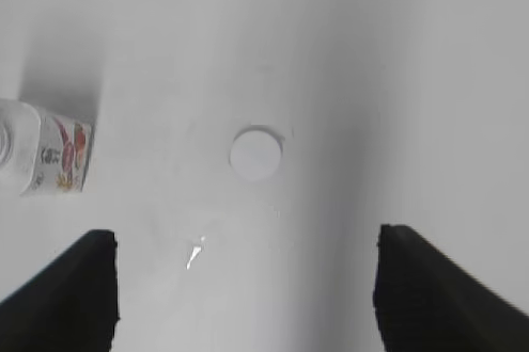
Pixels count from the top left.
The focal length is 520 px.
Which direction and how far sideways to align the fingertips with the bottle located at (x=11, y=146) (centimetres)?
left: 13.0
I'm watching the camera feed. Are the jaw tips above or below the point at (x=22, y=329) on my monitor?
above
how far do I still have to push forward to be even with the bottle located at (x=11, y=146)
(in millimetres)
176
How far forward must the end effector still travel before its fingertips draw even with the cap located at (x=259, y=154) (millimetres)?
264
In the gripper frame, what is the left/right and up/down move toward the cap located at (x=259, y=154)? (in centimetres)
right: 1.3, down: 9.0
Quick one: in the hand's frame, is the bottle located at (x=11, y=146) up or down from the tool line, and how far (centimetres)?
down: 4.4
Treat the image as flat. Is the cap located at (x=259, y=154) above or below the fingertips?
above
